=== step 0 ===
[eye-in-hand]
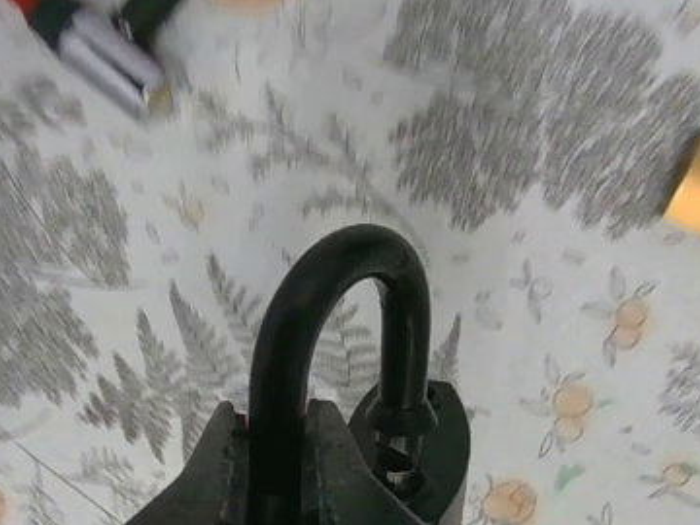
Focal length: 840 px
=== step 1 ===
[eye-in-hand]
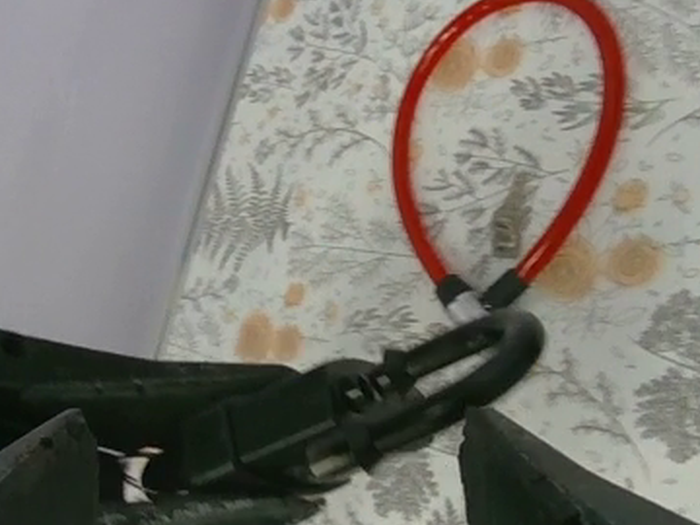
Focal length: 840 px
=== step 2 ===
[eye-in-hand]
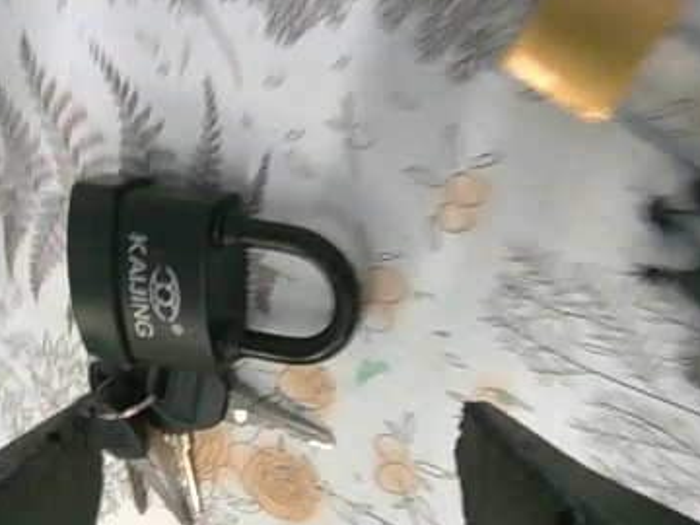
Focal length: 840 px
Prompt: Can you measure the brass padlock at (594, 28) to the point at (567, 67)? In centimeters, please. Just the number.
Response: 1

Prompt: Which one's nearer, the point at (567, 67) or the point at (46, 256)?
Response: point at (567, 67)

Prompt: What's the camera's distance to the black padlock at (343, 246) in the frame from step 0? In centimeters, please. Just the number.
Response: 13

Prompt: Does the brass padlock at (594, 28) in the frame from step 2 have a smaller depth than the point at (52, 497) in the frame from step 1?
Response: no

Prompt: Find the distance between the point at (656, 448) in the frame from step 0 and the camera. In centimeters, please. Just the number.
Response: 30

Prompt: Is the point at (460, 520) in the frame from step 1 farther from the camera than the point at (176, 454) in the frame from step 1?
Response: yes

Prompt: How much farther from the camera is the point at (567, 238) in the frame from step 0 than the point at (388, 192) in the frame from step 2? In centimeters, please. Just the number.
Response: 7

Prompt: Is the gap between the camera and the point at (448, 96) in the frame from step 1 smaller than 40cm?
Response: no

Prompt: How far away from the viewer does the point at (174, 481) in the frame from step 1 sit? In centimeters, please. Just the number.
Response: 22

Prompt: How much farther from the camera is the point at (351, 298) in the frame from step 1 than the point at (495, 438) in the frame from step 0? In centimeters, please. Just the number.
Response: 32

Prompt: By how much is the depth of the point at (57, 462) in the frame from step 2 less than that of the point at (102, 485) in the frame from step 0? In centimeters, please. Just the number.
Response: 22

